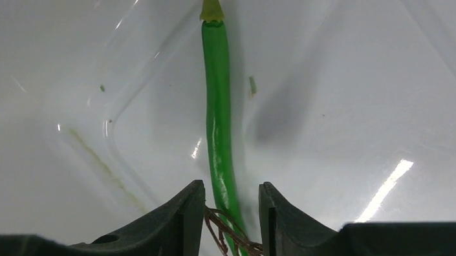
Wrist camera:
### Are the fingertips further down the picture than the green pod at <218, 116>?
Yep

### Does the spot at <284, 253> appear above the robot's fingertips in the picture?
Nope

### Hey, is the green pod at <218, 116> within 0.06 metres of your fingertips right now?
Yep

